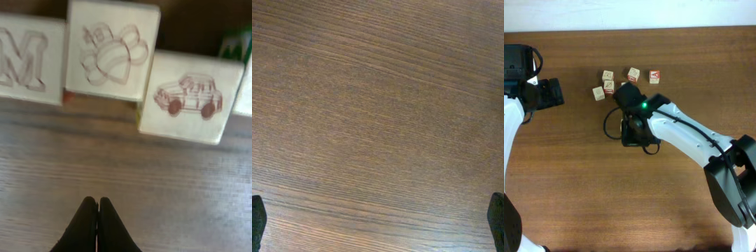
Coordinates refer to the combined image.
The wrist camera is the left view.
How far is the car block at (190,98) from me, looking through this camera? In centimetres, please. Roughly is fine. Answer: 8 centimetres
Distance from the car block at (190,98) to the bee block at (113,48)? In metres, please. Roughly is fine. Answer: 0.03 metres
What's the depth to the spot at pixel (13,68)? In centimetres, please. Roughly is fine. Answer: 8 centimetres
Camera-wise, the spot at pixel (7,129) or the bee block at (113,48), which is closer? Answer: The bee block at (113,48)
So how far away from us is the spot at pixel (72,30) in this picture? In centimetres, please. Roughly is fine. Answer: 8 centimetres
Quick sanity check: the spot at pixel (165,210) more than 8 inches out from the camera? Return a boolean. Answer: False
